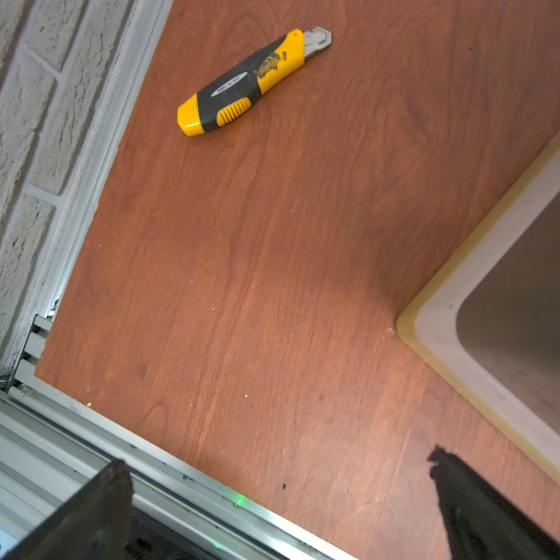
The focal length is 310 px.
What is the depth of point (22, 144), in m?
0.31
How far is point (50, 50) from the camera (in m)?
0.31
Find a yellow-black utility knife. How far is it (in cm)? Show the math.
Pixel: (232, 94)
Opposite edges: (182, 129), (325, 29)
Size in pixels = √((325 − 182)² + (129 − 29)²) = 174 px
Physical size ≈ 16.0 cm
Depth = focal length × physical size / size in pixels = 310 × 16.0 / 174 = 28.5 cm
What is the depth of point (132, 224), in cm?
31.7
